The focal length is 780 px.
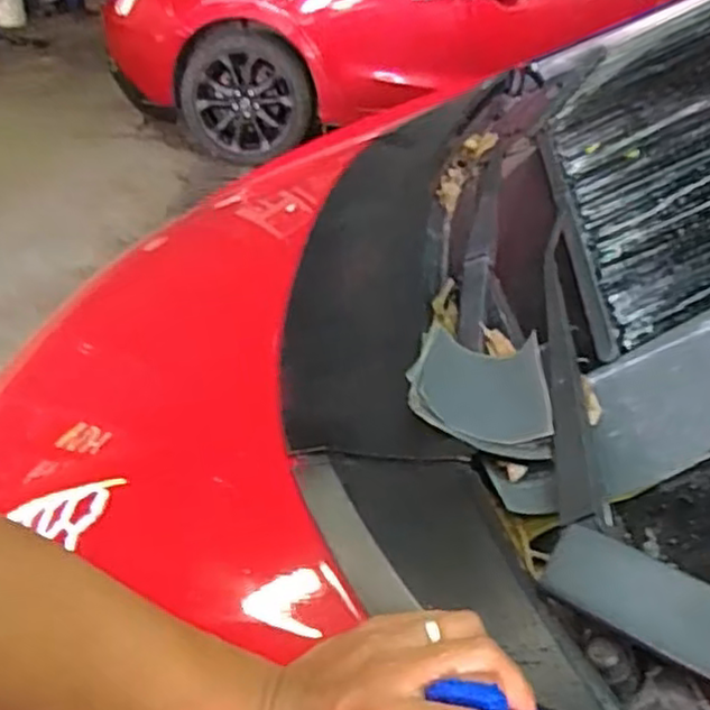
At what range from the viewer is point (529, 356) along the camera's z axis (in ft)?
2.272

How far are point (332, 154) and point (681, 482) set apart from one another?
3.610 feet

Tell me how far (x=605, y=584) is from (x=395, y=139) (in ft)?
3.130

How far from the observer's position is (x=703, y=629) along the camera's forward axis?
403mm

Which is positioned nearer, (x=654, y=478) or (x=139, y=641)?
(x=139, y=641)

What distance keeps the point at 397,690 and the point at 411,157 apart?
36.81 inches

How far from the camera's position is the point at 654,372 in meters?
0.603

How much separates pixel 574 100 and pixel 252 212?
2.598 ft

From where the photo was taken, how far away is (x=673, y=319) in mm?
654

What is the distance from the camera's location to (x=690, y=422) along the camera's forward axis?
21.42 inches

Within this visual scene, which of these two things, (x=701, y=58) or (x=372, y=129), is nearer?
(x=701, y=58)

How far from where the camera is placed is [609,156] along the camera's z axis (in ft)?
3.212

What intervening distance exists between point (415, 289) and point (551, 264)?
0.135m

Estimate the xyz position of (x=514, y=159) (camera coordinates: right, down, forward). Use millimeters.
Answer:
(235, -286, 1165)

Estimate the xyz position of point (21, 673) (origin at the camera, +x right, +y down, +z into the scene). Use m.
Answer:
(-0.138, 0.132, 0.319)

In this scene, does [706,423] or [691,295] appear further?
[691,295]

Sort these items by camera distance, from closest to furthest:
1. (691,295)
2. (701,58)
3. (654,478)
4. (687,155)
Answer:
1. (654,478)
2. (691,295)
3. (687,155)
4. (701,58)

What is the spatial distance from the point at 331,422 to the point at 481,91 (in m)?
0.975

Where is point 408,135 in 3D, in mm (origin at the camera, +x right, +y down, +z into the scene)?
(85, -344, 1246)

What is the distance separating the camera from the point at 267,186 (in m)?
1.547

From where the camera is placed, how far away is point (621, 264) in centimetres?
75.8

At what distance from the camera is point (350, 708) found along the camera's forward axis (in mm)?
350

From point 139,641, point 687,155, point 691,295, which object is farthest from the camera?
point 687,155
